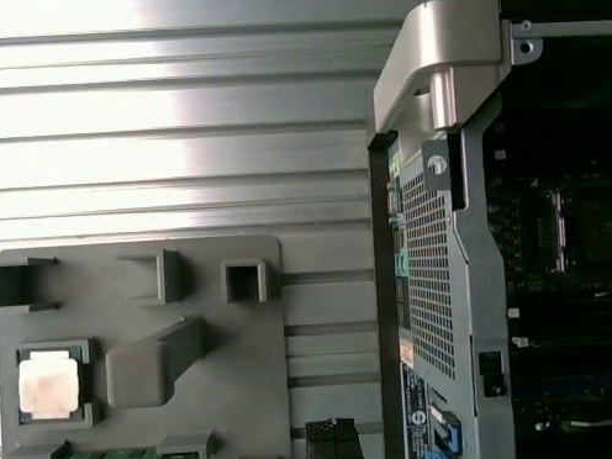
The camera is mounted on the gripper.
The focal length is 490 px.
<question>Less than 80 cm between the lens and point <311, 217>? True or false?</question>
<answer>true</answer>
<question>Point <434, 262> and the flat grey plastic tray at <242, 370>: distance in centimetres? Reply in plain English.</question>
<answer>My estimate is 18.1 cm.</answer>
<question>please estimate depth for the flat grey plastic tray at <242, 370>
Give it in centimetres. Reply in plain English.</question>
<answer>36.9 cm, roughly.</answer>
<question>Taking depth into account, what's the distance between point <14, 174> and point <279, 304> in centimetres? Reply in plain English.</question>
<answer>Approximately 23.2 cm.</answer>
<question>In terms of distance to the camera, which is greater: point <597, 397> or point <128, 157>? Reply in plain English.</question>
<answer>Point <128, 157> is more distant.</answer>
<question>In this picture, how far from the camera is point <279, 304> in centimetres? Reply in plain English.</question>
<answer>It's 37.4 cm away.</answer>
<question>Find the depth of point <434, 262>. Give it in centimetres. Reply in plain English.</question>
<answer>Roughly 26.5 cm from the viewpoint.</answer>
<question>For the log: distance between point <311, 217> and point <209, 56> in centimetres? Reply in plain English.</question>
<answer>approx 15.2 cm</answer>
